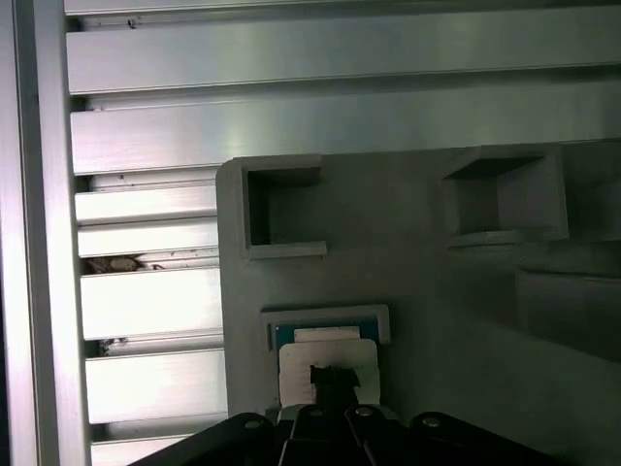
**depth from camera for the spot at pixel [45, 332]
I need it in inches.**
7.1 inches

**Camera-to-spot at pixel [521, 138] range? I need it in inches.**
7.5 inches

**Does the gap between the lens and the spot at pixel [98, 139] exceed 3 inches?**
yes

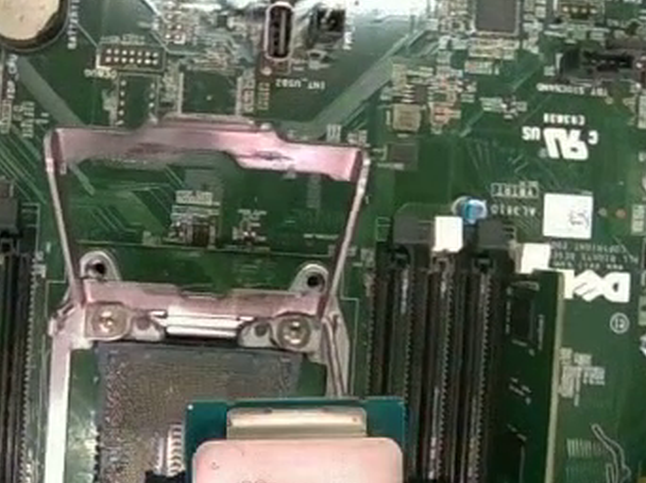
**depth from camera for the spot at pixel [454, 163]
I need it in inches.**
7.9 inches

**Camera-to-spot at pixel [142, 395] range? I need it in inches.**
7.4 inches

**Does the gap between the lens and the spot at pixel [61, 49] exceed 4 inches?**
yes

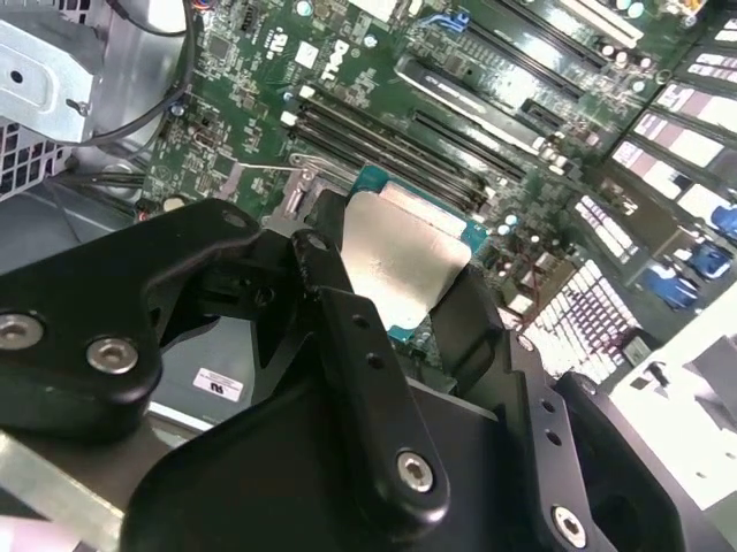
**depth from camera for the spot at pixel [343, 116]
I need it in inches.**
12.3 inches

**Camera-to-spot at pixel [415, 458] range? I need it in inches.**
2.5 inches

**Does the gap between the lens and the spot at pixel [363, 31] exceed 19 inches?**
no

